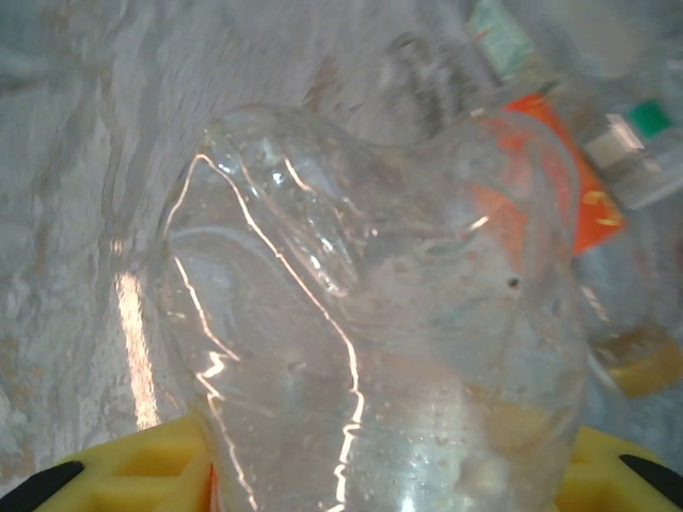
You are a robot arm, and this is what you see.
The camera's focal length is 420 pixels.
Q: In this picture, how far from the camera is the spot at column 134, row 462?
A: approximately 66 mm
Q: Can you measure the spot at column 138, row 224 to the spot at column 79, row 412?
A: approximately 102 mm
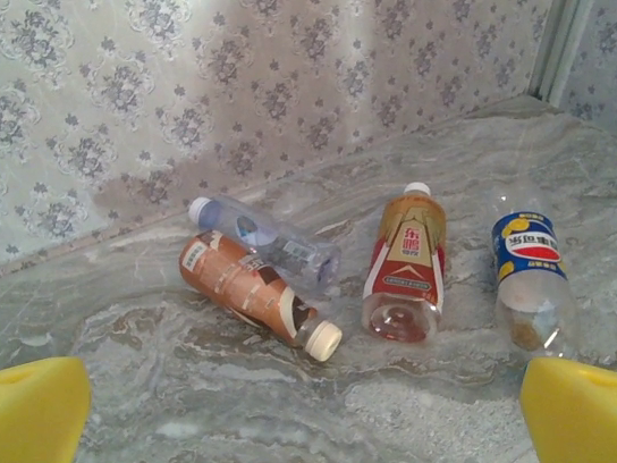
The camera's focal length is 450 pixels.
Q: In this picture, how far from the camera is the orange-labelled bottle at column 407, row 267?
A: approximately 382 mm
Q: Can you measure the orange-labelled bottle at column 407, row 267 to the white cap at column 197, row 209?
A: approximately 242 mm
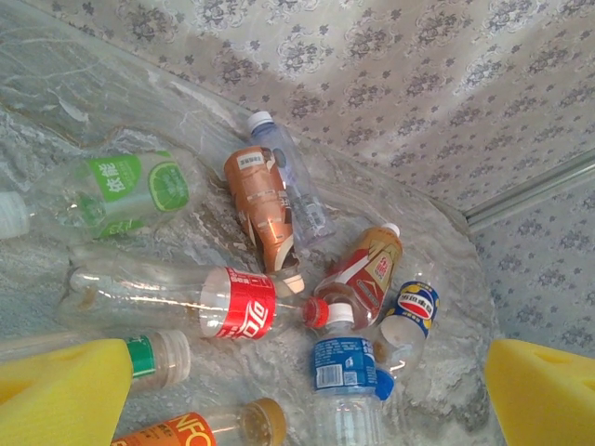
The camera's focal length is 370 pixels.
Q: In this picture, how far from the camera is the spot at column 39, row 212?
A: approximately 258 mm
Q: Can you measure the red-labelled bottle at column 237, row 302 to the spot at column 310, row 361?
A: approximately 143 mm
